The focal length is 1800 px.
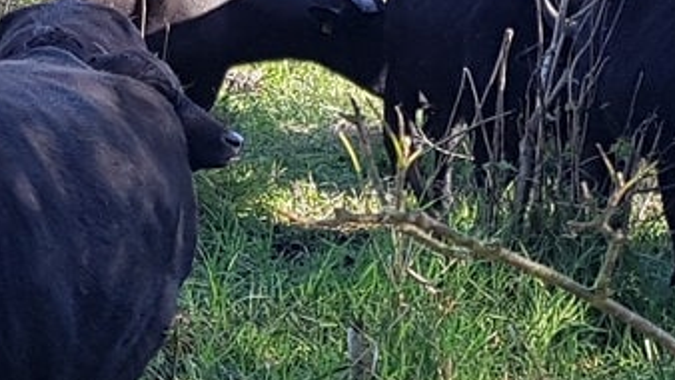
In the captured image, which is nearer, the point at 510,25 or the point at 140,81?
the point at 140,81

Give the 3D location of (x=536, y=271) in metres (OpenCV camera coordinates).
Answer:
(0.28, 0.12, 2.60)

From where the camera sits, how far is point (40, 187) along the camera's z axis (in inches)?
182

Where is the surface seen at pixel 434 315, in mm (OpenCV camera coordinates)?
(304, 394, 5718)

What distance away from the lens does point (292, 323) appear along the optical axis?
20.9ft

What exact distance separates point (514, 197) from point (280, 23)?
10.3 ft

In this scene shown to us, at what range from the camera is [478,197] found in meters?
7.41

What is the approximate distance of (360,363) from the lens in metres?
4.97

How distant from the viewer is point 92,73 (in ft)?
18.4

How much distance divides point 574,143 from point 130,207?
91.5 inches

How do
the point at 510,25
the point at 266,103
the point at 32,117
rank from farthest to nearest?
the point at 266,103 > the point at 510,25 > the point at 32,117

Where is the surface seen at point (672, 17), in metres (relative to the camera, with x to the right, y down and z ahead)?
(1.36, -0.70, 7.47)

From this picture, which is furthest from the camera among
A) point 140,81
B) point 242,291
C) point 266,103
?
point 266,103

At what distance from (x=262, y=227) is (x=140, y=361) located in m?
2.58

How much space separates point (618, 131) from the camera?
7.59 meters

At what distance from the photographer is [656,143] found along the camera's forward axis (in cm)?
697

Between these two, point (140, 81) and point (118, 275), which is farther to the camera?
point (140, 81)

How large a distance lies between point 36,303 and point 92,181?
62cm

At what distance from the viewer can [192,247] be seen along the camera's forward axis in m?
5.76

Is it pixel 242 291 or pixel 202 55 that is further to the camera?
pixel 202 55

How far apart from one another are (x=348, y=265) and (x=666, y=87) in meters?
1.46

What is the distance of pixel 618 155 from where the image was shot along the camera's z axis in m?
7.23

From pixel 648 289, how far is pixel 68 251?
3.15m
